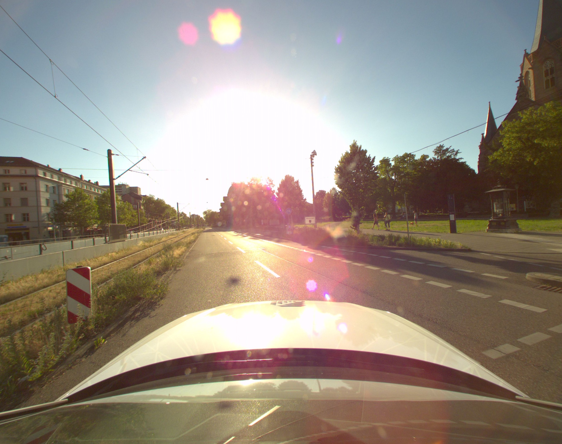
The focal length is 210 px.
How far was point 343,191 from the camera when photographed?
17616mm

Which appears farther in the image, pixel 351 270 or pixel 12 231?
pixel 12 231

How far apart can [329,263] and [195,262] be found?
5.63 m

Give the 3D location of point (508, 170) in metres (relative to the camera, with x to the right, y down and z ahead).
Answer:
(30.43, -6.74, 28.65)

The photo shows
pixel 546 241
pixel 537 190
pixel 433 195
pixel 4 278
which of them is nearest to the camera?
pixel 4 278

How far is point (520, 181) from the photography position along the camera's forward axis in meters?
33.2

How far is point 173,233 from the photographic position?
112 ft

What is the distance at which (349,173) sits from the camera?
15665 mm

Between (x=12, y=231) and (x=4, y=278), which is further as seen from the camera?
(x=12, y=231)

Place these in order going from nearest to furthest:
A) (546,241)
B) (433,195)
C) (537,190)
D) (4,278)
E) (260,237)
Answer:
(4,278), (546,241), (260,237), (537,190), (433,195)

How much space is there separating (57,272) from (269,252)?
8.40 metres

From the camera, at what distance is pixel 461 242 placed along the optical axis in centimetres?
1143

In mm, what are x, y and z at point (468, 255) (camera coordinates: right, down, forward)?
(7320, 1364, 8413)

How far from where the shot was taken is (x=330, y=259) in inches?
343

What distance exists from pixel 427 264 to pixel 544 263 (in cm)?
348

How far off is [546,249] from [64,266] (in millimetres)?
20664

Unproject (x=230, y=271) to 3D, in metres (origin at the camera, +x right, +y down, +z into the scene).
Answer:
(-1.83, 1.67, 7.07)

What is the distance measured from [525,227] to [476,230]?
152 inches

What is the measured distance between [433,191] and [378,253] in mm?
41331

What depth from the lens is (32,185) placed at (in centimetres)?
4758

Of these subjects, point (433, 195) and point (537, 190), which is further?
point (433, 195)

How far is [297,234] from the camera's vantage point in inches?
723

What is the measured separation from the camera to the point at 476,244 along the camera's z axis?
10.6 metres
